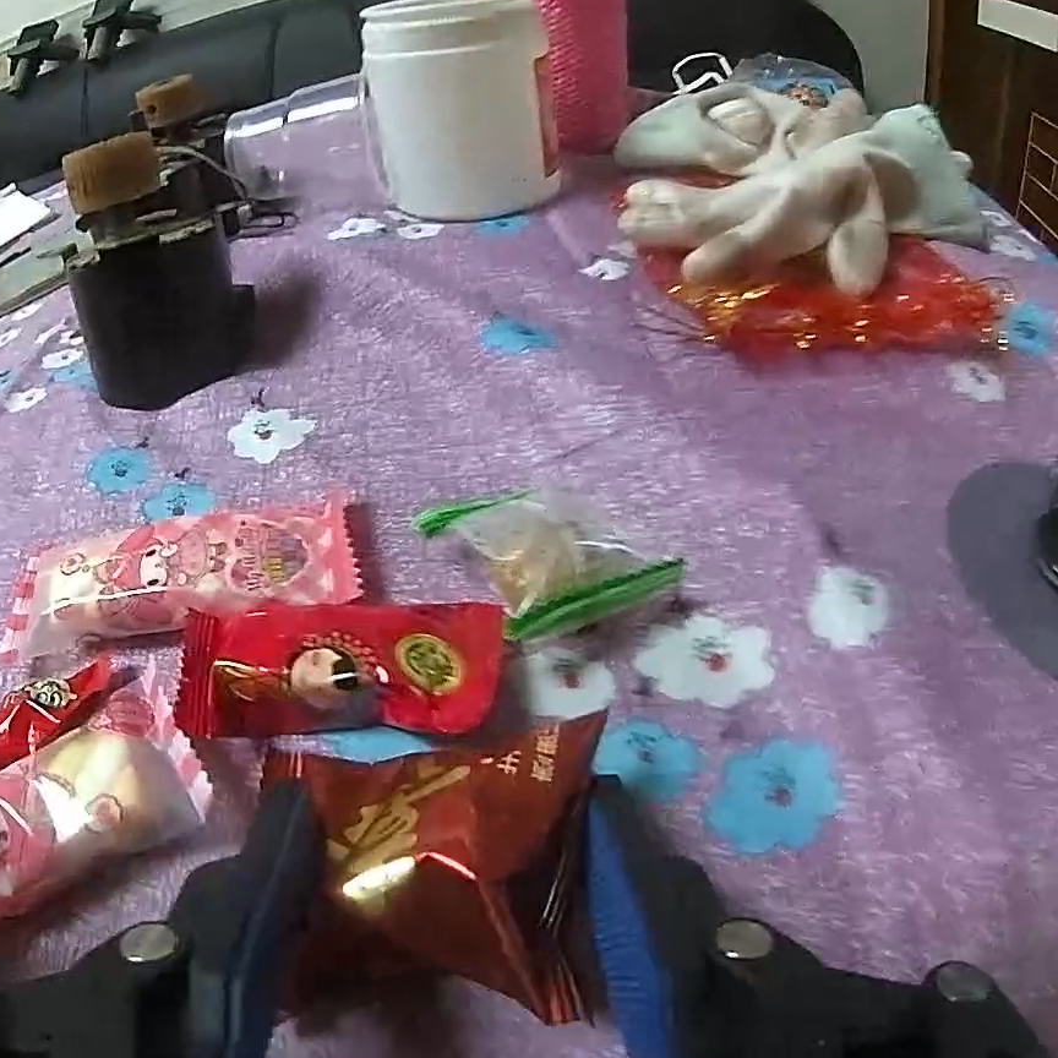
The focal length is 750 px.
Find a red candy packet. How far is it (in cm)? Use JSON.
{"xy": [277, 666], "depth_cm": 14.1}
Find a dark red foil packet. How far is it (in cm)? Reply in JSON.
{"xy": [453, 849], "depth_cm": 9.9}
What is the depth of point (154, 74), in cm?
108.2
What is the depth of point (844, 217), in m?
0.225
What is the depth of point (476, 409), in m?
0.206
